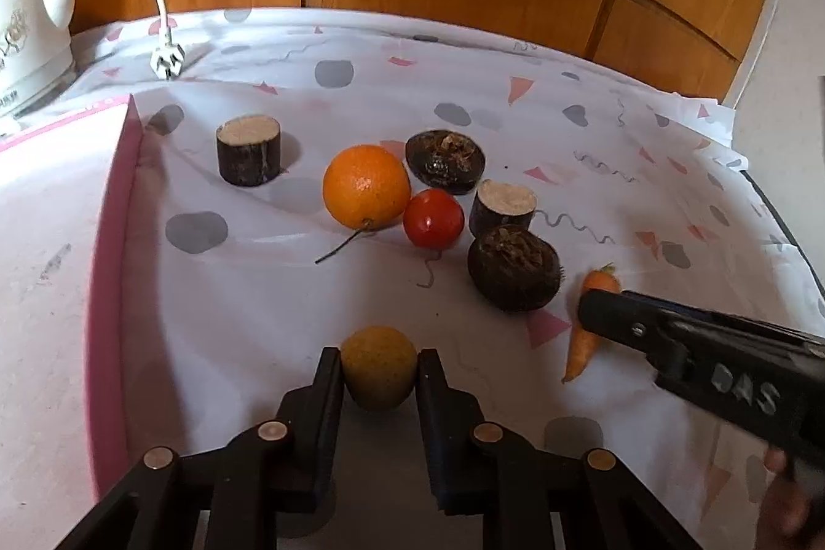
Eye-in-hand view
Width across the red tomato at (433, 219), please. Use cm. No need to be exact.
3 cm
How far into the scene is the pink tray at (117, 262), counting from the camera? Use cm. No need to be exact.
13 cm
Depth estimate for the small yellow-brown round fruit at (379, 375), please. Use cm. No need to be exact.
11 cm
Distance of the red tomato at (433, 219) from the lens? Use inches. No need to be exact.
7 in
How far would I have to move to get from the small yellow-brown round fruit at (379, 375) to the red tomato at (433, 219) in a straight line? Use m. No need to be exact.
0.09 m
